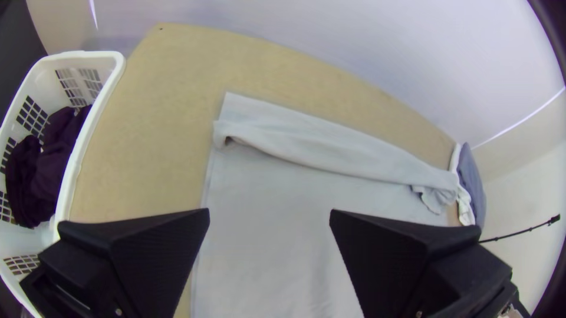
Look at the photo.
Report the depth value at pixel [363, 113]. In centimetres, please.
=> Measured from the camera, pixel [363, 113] is 40.2 centimetres away.
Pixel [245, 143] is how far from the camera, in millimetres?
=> Pixel [245, 143] lies at roughly 297 millimetres from the camera.
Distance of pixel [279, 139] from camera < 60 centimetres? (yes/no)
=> Yes.
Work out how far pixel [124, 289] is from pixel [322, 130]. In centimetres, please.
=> The distance of pixel [124, 289] from pixel [322, 130] is about 35.0 centimetres.
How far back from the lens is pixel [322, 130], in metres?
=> From the lens, pixel [322, 130] is about 0.348 metres away.
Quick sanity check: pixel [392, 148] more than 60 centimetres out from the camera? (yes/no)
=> No.
